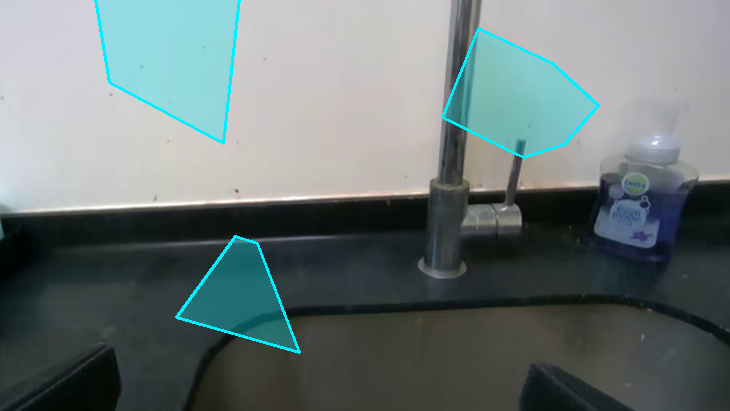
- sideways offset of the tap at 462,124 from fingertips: right 12 centimetres
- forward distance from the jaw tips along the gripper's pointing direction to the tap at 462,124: 30 centimetres
